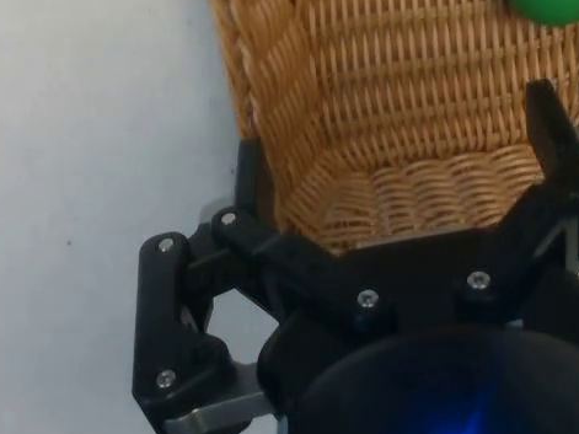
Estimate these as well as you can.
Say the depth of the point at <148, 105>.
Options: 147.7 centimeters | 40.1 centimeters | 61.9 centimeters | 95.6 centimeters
40.1 centimeters
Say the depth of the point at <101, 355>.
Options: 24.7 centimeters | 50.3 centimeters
50.3 centimeters
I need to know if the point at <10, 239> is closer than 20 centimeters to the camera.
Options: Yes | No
No
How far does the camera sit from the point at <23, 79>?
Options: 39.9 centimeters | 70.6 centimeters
39.9 centimeters
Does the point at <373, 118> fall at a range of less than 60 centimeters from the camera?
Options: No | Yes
Yes
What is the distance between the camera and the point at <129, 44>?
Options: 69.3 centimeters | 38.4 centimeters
38.4 centimeters
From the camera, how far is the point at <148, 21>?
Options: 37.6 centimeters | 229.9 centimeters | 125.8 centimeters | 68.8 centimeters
37.6 centimeters
